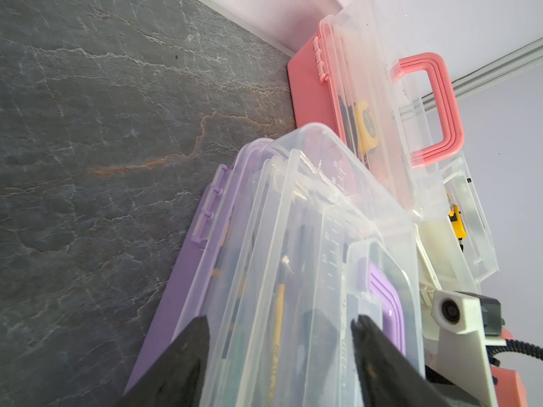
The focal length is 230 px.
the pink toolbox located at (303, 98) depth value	11.8 inches
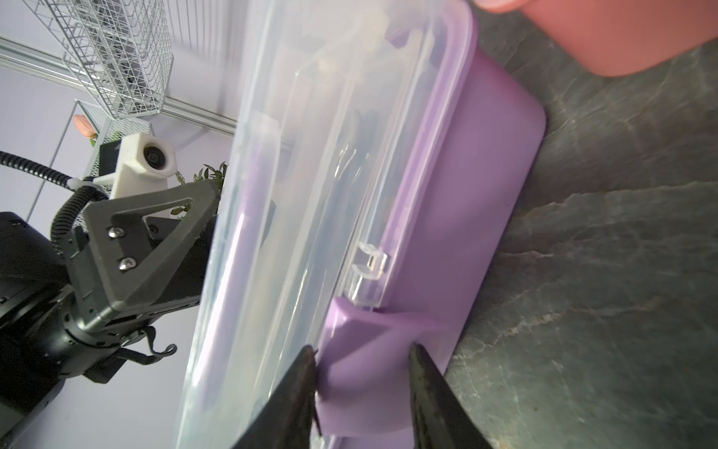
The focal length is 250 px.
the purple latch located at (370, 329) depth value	3.3 inches
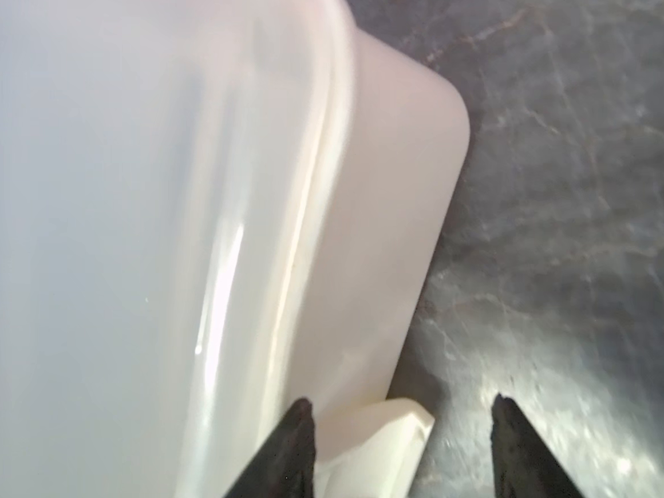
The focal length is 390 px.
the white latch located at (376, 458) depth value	5.6 inches
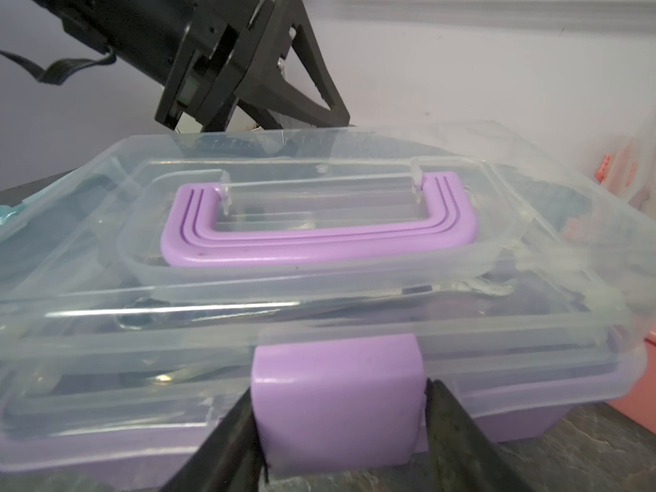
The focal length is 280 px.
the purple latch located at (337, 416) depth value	3.0 inches
